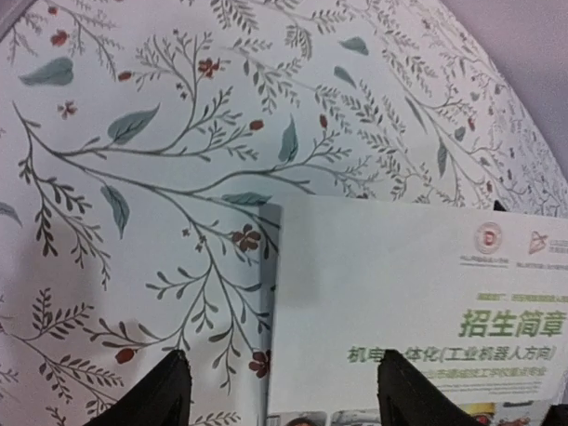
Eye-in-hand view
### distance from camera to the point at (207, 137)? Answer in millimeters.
173 millimeters from the camera.

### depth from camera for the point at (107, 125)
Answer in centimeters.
About 14.8 centimeters from the camera.

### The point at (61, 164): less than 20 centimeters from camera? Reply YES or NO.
YES

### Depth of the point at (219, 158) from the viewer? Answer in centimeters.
Depth: 17.5 centimeters.

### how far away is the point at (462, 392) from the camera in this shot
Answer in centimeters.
The point at (462, 392) sits about 16.5 centimeters away.

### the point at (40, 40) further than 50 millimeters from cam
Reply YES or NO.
YES

